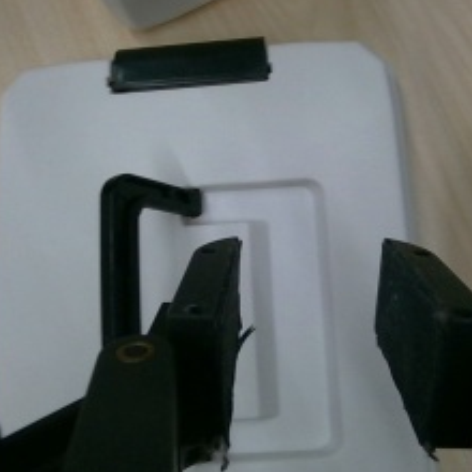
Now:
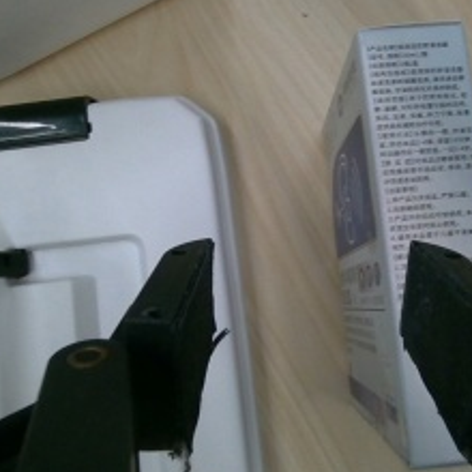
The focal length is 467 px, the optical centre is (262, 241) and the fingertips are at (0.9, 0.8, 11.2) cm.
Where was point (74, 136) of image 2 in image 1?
[253, 76]
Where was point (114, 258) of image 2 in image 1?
[289, 204]
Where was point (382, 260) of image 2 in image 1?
out of view
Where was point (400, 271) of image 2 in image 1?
out of view
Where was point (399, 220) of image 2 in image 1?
out of view
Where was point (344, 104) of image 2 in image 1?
out of view
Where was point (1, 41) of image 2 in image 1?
out of view
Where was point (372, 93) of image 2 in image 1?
out of view
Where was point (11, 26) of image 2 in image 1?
out of view
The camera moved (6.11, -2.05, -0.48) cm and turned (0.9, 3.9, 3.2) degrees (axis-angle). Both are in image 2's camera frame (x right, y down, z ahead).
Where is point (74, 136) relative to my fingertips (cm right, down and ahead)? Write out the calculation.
Match in image 1: (253, 76)
Lens distortion: small
Corrected for the turn = (253, 76) rotated by (-0.9, -3.9, -3.2) degrees = (212, 85)
Parallax in x = 212 - 74 = 138 px
Pixels from centre = 212 - 262 = -50 px
Depth = (focal length * move right - pixels from centre * move ahead) / parallax = (467 * 6.11 - (-50) * (-0.48)) / 138 = (2853.37 - 24) / 138 = 2829.37 / 138 = 20.5 cm
Right of the camera = (x - centre x) * depth / focal length = (74 - 262) * 20.5 / 467 = -8.3 cm
Down from the camera = (y - centre y) * depth / focal length = (136 - 241) * 20.5 / 467 = -4.6 cm
From the fingertips = (right, down, depth) - fingertips = (-8.3, -4.6, 20.5) - (0.9, 0.8, 11.2) = (-9.2, -5.4, 9.3) cm
Is that point where the fingertips would close? no
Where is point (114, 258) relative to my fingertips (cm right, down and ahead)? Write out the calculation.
Match in image 1: (289, 204)
Lens distortion: small
Corrected for the turn = (289, 204) rotated by (-0.9, -3.9, -3.2) degrees = (255, 211)
Parallax in x = 255 - 114 = 141 px
Pixels from centre = 255 - 262 = -7 px
Depth = (focal length * move right - pixels from centre * move ahead) / parallax = (467 * 6.11 - (-7) * (-0.48)) / 141 = (2853.37 - 3.36) / 141 = 2850.01 / 141 = 20.2 cm
Right of the camera = (x - centre x) * depth / focal length = (114 - 262) * 20.2 / 467 = -6.4 cm
Down from the camera = (y - centre y) * depth / focal length = (258 - 241) * 20.2 / 467 = 0.7 cm
From the fingertips = (right, down, depth) - fingertips = (-6.4, 0.7, 20.2) - (0.9, 0.8, 11.2) = (-7.3, -0.1, 9.0) cm
Is that point where the fingertips would close? no
